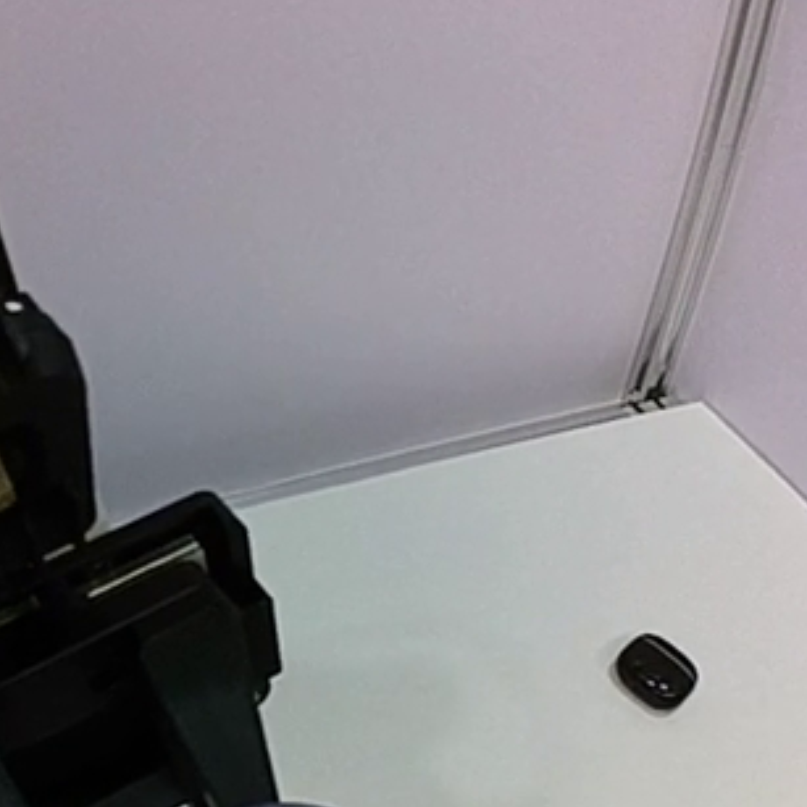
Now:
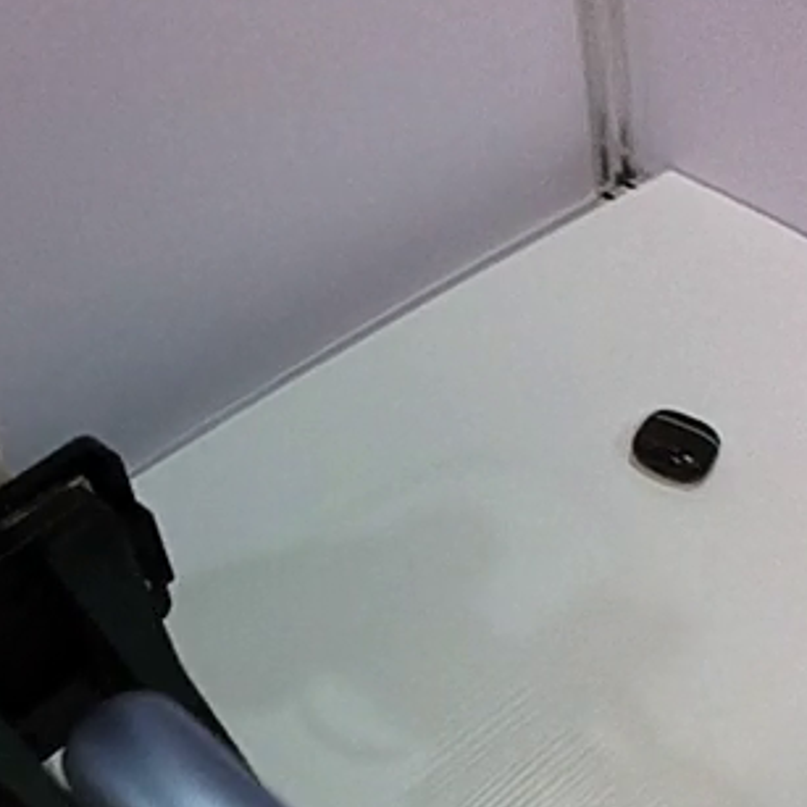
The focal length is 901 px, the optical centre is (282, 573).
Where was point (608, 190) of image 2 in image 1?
[637, 402]
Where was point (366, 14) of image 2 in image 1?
[495, 168]
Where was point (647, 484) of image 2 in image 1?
[622, 701]
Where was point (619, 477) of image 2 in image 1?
[597, 686]
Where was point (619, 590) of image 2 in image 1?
[574, 793]
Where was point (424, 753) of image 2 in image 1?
out of view
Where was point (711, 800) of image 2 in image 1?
out of view
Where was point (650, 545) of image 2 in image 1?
[612, 759]
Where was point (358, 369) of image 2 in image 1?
[371, 502]
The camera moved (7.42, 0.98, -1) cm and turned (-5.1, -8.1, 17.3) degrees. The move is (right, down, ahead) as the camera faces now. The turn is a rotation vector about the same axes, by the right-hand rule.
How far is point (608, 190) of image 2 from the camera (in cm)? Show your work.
Same point in image 1: (637, 402)
Lens distortion: too large to triangulate
Estimated depth ≈ 76.1 cm
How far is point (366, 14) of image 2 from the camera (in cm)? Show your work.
Same point in image 1: (495, 168)
Lens distortion: too large to triangulate
Estimated depth ≈ 56.8 cm
